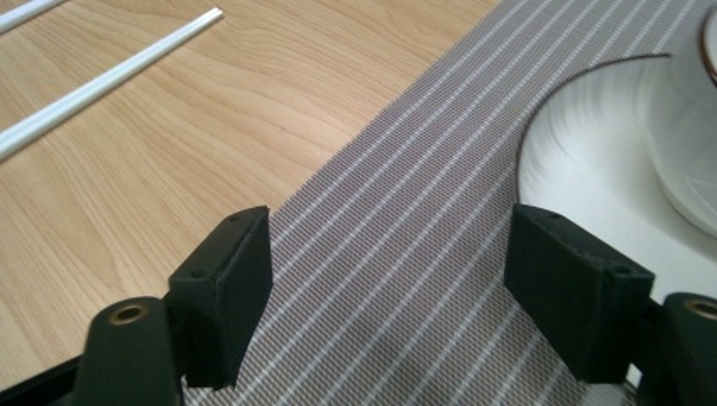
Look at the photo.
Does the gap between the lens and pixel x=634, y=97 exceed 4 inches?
yes
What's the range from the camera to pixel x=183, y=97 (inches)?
8.8 inches
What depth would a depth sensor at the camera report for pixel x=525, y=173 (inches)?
6.2 inches
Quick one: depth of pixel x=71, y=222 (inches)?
7.2 inches
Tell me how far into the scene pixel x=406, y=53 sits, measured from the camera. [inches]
9.3 inches
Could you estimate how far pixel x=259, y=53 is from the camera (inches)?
9.4 inches
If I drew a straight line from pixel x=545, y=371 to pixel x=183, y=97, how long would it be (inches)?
9.3 inches
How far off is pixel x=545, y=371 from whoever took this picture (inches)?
5.8 inches
